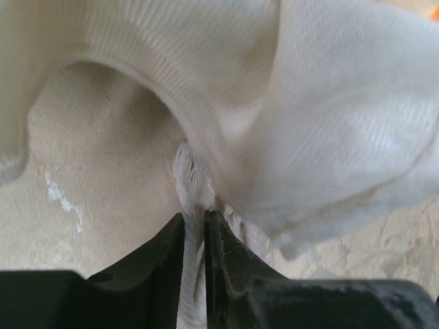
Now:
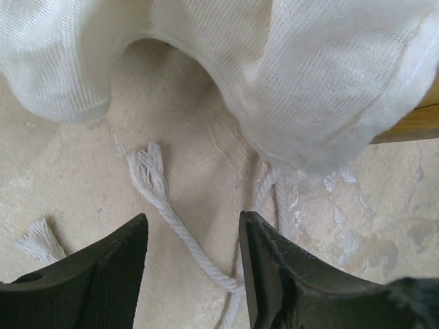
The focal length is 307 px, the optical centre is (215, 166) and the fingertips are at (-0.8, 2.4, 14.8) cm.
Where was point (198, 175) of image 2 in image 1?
[154, 219]
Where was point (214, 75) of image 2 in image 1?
[176, 112]
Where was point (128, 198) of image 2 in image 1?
[65, 253]
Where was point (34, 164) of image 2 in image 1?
out of view
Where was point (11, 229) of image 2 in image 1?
out of view
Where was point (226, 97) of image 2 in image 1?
[192, 141]
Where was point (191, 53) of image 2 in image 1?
[147, 83]
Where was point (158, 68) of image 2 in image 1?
[103, 88]
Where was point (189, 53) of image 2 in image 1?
[145, 84]
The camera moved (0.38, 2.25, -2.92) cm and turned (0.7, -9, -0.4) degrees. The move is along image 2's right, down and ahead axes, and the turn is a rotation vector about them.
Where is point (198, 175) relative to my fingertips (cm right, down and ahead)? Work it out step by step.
In image 1: (154, 219)
Lens distortion: small
Without the rotation = (154, 219) rotated by (-0.7, 9, 0.4) degrees = (203, 222)
Shift in y = 222 − 175 = 47 px
Pixels from centre = 222 − 166 = 56 px
Depth = (focal length × move down − pixels from centre × move ahead) ÷ shift = (307 × 2.25 − 56 × (-2.92)) ÷ 47 = (690.75 − (-163.52)) ÷ 47 = 854.27 ÷ 47 = 18.2 cm
Right of the camera = (x − centre x) × depth ÷ focal length = (198 − 215) × 18.2 ÷ 307 = -1.0 cm
Down from the camera = (y − centre y) × depth ÷ focal length = (175 − 166) × 18.2 ÷ 307 = 0.5 cm
From the fingertips = (right, down, depth) − fingertips = (-1.0, 0.5, 18.2) − (-0.8, 2.4, 14.8) = (-0.2, -1.9, 3.4) cm
Between the fingers? no
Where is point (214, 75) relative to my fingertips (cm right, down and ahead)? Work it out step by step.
In image 1: (176, 112)
Lens distortion: small
Without the rotation = (176, 112) rotated by (-0.7, 9, 0.4) degrees = (225, 116)
Shift in y = 116 − 75 = 41 px
Pixels from centre = 116 − 166 = -50 px
Depth = (focal length × move down − pixels from centre × move ahead) ÷ shift = (307 × 2.25 − (-50) × (-2.92)) ÷ 41 = (690.75 − 146) ÷ 41 = 544.75 ÷ 41 = 13.3 cm
Right of the camera = (x − centre x) × depth ÷ focal length = (214 − 215) × 13.3 ÷ 307 = 0.0 cm
Down from the camera = (y − centre y) × depth ÷ focal length = (75 − 166) × 13.3 ÷ 307 = -3.9 cm
From the fingertips = (right, down, depth) − fingertips = (0.0, -3.9, 13.3) − (-0.8, 2.4, 14.8) = (0.8, -6.3, -1.5) cm
Between the fingers? no
